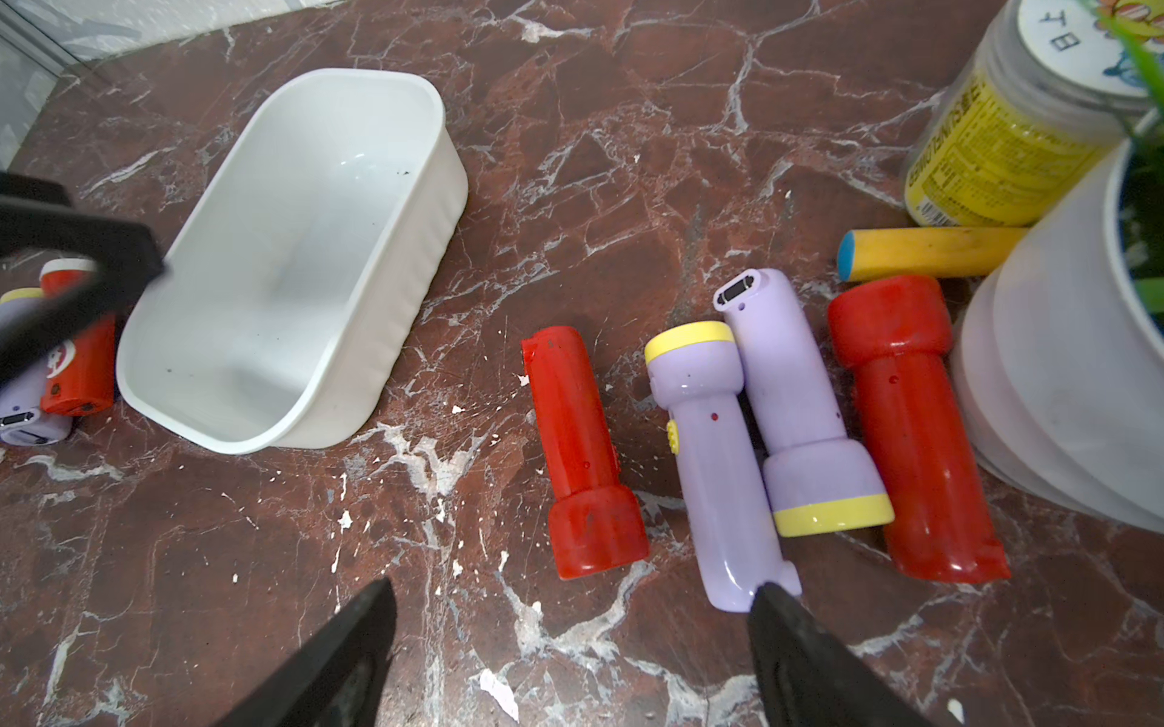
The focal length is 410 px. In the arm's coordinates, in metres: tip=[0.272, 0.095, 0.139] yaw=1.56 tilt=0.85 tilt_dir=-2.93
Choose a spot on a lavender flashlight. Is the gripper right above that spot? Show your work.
Lavender flashlight: pixel (826, 491)
Where the gripper would land: (619, 567)
Offset right in the image ≈ 0.087 m
Offset up in the image ≈ 0.030 m
Image right, in the arm's axes = (cos(yaw), sin(yaw)) = (cos(1.56), sin(1.56)) = (0.011, 1.000)
Image up, in the arm's axes = (-sin(yaw), cos(yaw)) = (-1.000, 0.011)
Move = offset right × image right + offset up × image up = 0.087 × (0.011, 1.000) + 0.030 × (-1.000, 0.011) = (-0.029, 0.087) m
Goal = tip + move = (0.272, 0.095) + (-0.029, 0.087) = (0.243, 0.182) m
Length of the move = √((-0.029)² + 0.087²) = 0.092 m
Lined up (within 0.02 m)? 0.092 ≥ 0.02, so no
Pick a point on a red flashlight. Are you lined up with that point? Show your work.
Red flashlight: pixel (596, 518)
Where the gripper would land: (619, 567)
Offset right in the image ≈ -0.009 m
Offset up in the image ≈ 0.019 m
Image right, in the arm's axes = (cos(yaw), sin(yaw)) = (cos(1.56), sin(1.56)) = (0.011, 1.000)
Image up, in the arm's axes = (-sin(yaw), cos(yaw)) = (-1.000, 0.011)
Move = offset right × image right + offset up × image up = -0.009 × (0.011, 1.000) + 0.019 × (-1.000, 0.011) = (-0.019, -0.009) m
Goal = tip + move = (0.272, 0.095) + (-0.019, -0.009) = (0.253, 0.086) m
Length of the move = √((-0.019)² + (-0.009)²) = 0.021 m
Lined up (within 0.02 m)? 0.021 ≥ 0.02, so no
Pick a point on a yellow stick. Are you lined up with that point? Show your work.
Yellow stick: pixel (911, 251)
Where the gripper would land: (619, 567)
Offset right in the image ≈ 0.152 m
Offset up in the image ≈ 0.140 m
Image right, in the arm's axes = (cos(yaw), sin(yaw)) = (cos(1.56), sin(1.56)) = (0.011, 1.000)
Image up, in the arm's axes = (-sin(yaw), cos(yaw)) = (-1.000, 0.011)
Move = offset right × image right + offset up × image up = 0.152 × (0.011, 1.000) + 0.140 × (-1.000, 0.011) = (-0.138, 0.154) m
Goal = tip + move = (0.272, 0.095) + (-0.138, 0.154) = (0.134, 0.249) m
Length of the move = √((-0.138)² + 0.154²) = 0.207 m
Lined up (within 0.02 m)? 0.207 ≥ 0.02, so no
